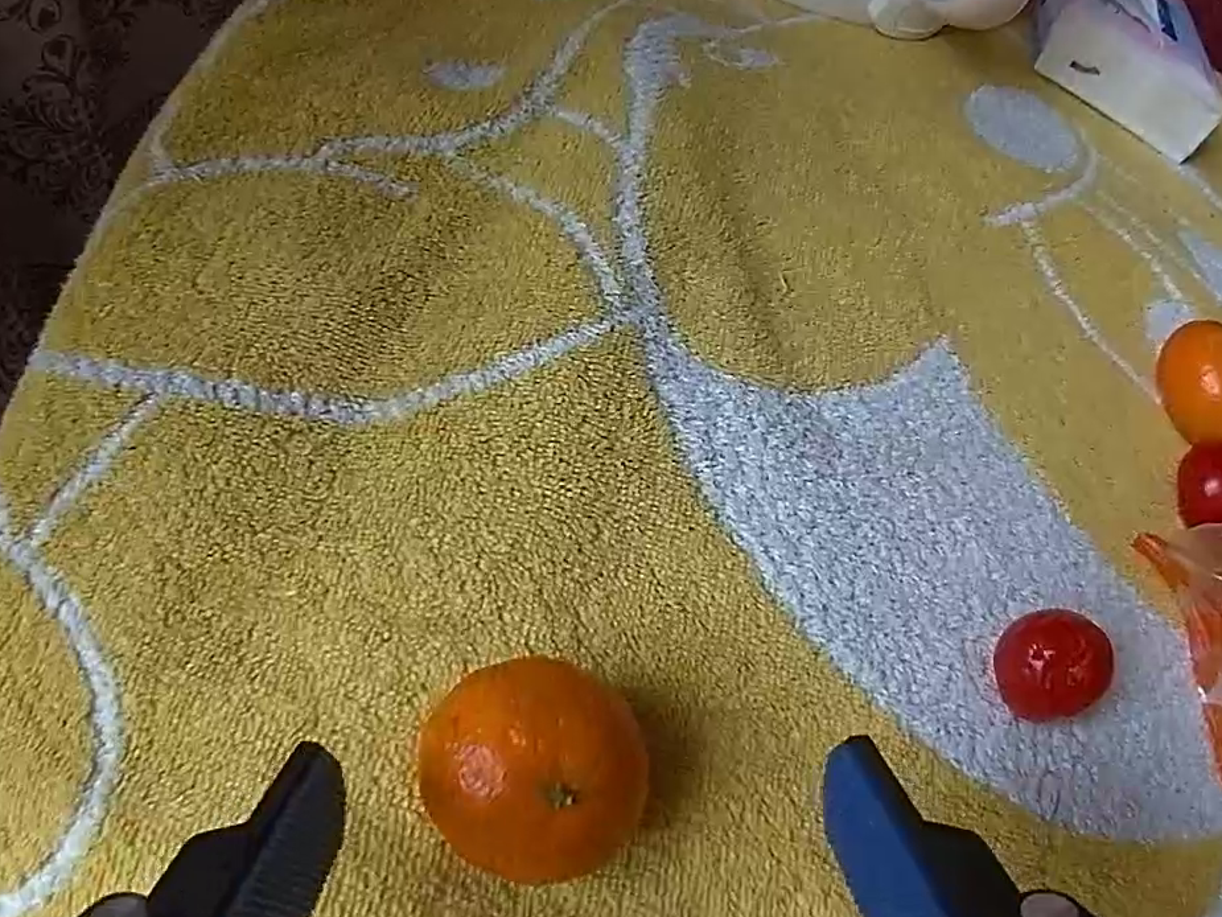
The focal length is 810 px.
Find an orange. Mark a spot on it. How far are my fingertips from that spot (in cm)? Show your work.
Where the fingertips would meet: at (580, 748), depth ≈ 13.1 cm
Orange: at (533, 769), depth ≈ 12.3 cm
Ahead = object depth − fingertip depth = 12.3 − 13.1 = -0.8 cm
Right of the fingertips ≈ -0.7 cm
Down from the fingertips ≈ 0.1 cm
Total distance = √(ahead² + right² + down²) = √((-0.8)² + (-0.7)² + 0.1²) = 1.1 cm
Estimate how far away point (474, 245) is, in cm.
19.9
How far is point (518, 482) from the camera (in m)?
0.175
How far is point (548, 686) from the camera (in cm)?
13.1
